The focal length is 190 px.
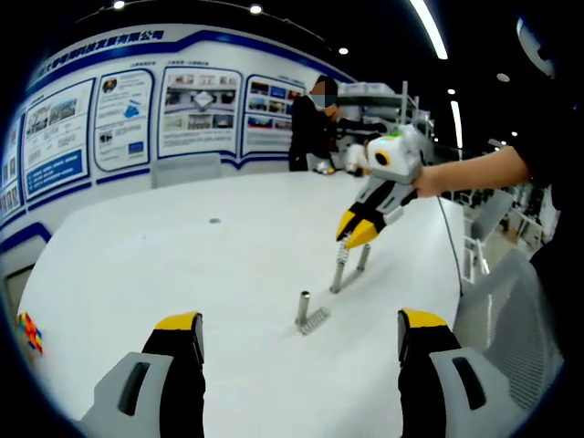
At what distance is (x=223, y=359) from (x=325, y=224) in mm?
453

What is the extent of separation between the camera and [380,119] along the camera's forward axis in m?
2.145

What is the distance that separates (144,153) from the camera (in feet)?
4.649

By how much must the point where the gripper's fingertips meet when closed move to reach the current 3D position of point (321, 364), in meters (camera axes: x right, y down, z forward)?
(0.026, 0.109, 0.069)

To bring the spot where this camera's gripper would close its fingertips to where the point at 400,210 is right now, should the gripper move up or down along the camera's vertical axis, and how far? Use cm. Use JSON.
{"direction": "up", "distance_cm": 7.7}

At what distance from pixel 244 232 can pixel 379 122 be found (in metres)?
2.411

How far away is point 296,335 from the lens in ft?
0.738

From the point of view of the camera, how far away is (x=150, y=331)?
17.7 centimetres

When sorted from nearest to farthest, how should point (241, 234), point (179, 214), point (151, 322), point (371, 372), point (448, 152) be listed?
point (371, 372) < point (151, 322) < point (241, 234) < point (179, 214) < point (448, 152)

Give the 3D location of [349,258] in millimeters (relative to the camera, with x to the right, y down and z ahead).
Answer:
(115, 76, 406)

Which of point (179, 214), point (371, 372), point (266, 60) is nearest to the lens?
point (371, 372)

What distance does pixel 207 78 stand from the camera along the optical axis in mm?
1499

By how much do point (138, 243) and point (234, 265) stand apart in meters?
0.276

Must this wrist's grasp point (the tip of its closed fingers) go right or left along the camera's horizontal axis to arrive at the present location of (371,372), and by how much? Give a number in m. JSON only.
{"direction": "right", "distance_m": 0.087}

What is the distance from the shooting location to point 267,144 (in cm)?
240.1

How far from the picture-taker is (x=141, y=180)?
1.493 meters

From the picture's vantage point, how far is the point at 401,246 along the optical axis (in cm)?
46.8

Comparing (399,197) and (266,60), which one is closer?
(399,197)

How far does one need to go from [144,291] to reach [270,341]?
0.751 ft

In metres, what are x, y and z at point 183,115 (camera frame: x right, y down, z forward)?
(-1.183, -1.136, 1.541)

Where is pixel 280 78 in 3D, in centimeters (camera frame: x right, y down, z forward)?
(-21.8, -194.6, 206.4)

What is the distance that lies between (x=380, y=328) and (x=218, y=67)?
8.191 ft

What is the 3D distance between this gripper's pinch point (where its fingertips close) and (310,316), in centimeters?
16.1

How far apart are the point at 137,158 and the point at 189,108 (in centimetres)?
75.4

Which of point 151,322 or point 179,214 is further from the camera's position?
point 179,214

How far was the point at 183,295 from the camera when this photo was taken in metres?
0.257
